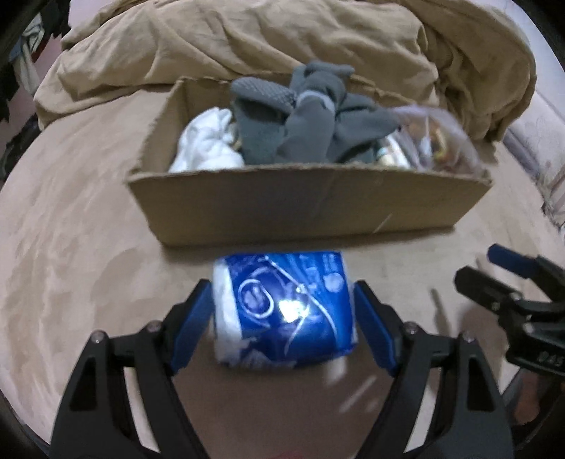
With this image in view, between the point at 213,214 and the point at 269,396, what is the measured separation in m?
0.10

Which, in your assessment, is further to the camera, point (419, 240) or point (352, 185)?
point (419, 240)

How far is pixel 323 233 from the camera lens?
0.434 ft

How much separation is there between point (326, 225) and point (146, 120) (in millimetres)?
245

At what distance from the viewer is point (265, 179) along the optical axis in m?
0.08

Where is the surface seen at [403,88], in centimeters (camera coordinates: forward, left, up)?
(24.4, -19.1, 21.7)

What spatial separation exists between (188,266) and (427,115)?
0.20m

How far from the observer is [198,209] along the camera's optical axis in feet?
0.30

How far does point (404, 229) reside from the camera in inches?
5.81

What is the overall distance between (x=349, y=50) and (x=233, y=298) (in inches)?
12.59

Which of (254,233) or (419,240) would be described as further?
(419,240)

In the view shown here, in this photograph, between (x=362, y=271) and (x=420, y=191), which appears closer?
(x=420, y=191)

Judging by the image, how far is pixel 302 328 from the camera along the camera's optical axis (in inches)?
3.56

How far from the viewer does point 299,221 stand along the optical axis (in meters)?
0.12

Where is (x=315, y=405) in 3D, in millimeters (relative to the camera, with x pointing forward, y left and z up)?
(86, -19, -95)

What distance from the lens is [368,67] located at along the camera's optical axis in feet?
0.74

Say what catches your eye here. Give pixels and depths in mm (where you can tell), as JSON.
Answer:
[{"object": "white cloth", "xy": [204, 145], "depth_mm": 114}, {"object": "cardboard box", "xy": [311, 208], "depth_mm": 105}, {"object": "clear plastic bag", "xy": [434, 138]}]

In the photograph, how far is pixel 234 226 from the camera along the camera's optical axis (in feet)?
0.36
